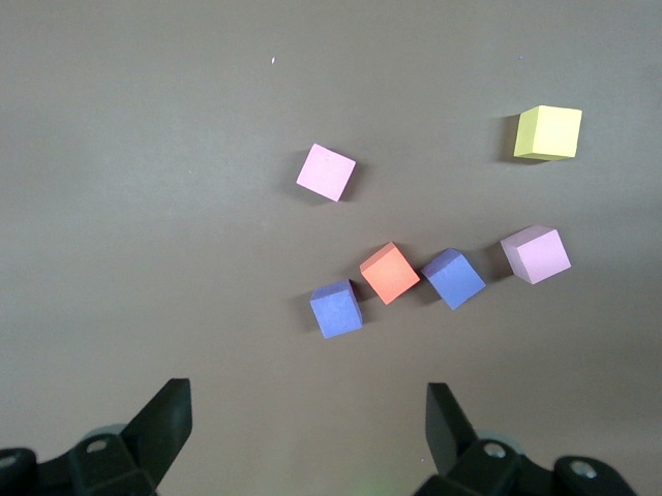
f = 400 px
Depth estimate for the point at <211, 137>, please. around 60.4 centimetres
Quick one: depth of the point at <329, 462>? around 68.3 centimetres
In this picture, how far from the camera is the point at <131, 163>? around 61.1 centimetres
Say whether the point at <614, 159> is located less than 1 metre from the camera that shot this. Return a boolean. true
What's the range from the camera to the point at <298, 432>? around 67.6 centimetres
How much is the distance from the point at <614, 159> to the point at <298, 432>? around 66.2 centimetres
